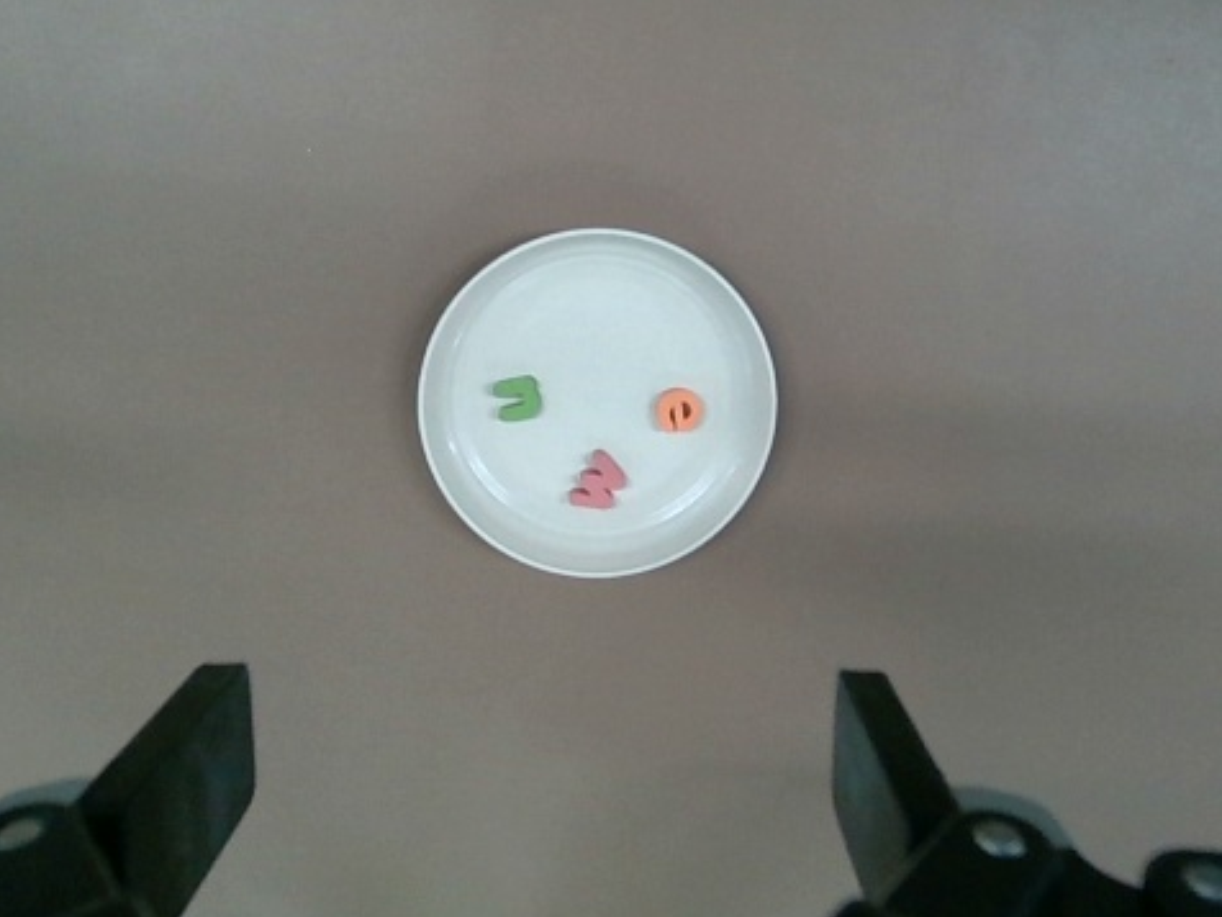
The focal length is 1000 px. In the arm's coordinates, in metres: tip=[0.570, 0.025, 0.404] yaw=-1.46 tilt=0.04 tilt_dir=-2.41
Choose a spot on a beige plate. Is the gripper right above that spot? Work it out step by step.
Beige plate: at (596, 288)
Where the gripper would land: (575, 332)
Offset right in the picture: about 0.012 m
Offset up in the picture: about 0.025 m
Picture right, in the arm's axes = (cos(yaw), sin(yaw)) = (cos(-1.46), sin(-1.46)) = (0.111, -0.994)
Picture up, in the arm's axes = (-sin(yaw), cos(yaw)) = (0.994, 0.111)
Move = offset right * picture right + offset up * picture up = 0.012 * (0.111, -0.994) + 0.025 * (0.994, 0.111) = (0.026, -0.009) m
New position = tip + move = (0.570, 0.025) + (0.026, -0.009) = (0.596, 0.016) m
Length of the move = sqrt(0.026^2 + (-0.009)^2) = 0.028 m
Lined up (within 0.02 m)? 0.028 >= 0.02, so no
